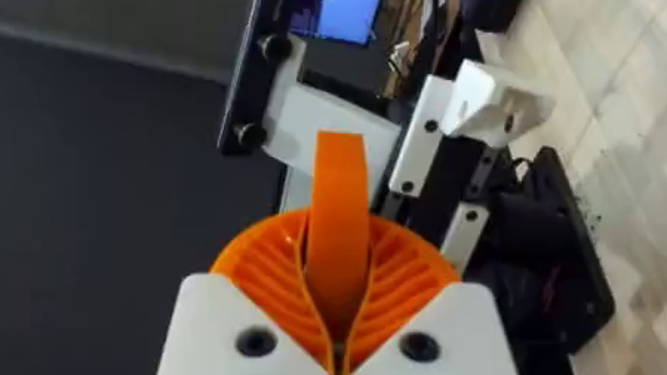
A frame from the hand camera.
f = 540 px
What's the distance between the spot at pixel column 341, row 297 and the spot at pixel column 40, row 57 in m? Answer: ~3.64 m
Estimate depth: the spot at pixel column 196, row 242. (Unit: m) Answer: ~2.65 m
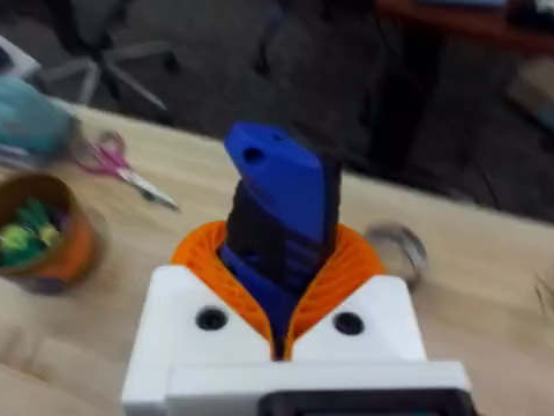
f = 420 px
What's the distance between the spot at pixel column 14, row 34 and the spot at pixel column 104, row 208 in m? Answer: ~2.11 m
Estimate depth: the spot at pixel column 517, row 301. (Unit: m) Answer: ~0.57 m
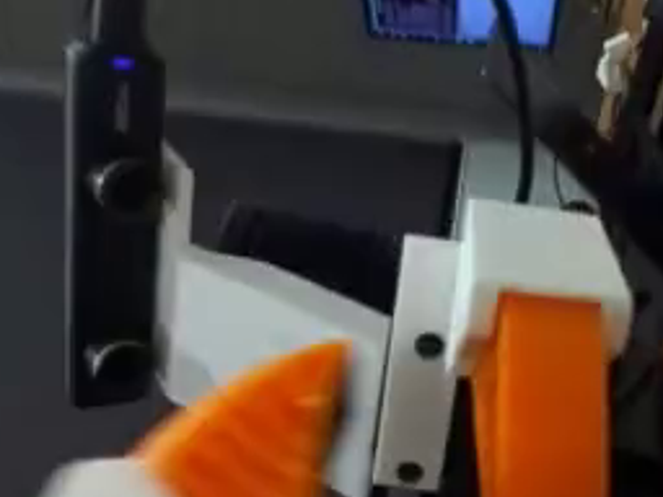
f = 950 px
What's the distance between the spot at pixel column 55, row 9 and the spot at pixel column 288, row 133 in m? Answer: ~0.87 m
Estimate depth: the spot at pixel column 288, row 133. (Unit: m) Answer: ~3.67 m
